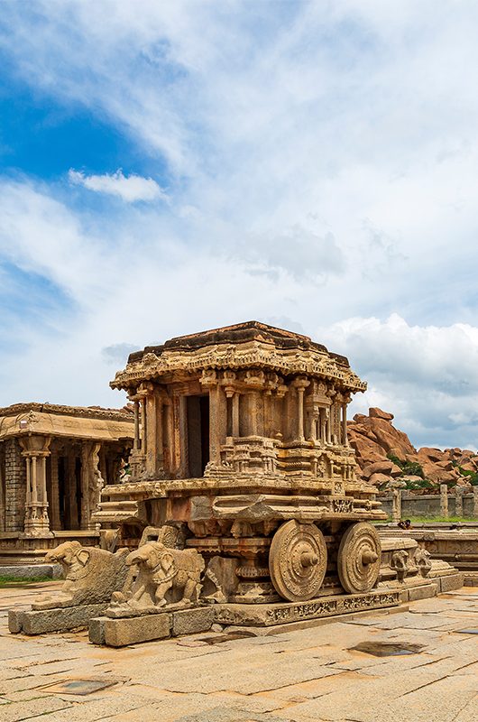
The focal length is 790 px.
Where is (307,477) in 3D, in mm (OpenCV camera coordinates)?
(1230, 2110, 14195)

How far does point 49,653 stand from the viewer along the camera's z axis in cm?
898

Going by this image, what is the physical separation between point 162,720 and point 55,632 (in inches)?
195

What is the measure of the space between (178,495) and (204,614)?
237cm

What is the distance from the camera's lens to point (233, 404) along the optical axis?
15.5 metres

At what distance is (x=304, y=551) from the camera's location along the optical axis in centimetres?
1112

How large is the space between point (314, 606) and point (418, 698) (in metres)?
4.35

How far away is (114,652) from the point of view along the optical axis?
8.84 meters

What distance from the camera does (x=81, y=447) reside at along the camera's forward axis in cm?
2852

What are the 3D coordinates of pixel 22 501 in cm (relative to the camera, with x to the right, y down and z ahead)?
(-721, 468, 2623)

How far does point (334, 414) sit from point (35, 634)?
9808 millimetres

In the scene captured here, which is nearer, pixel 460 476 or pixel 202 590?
pixel 202 590

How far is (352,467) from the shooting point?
1888 centimetres

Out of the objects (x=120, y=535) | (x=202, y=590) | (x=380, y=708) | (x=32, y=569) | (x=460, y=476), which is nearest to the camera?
(x=380, y=708)

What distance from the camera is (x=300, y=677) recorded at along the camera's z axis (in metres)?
7.54

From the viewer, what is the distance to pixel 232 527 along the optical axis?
11.0 meters

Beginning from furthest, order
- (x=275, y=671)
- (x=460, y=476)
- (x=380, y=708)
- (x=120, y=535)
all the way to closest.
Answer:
1. (x=460, y=476)
2. (x=120, y=535)
3. (x=275, y=671)
4. (x=380, y=708)

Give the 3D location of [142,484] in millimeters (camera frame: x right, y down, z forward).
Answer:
(-1690, 2167, 13828)

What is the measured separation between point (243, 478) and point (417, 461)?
65.3m

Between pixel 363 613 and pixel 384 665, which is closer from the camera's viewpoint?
pixel 384 665

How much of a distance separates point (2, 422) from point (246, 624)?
1814 centimetres

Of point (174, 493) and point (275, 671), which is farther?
point (174, 493)

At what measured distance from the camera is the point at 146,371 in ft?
52.3
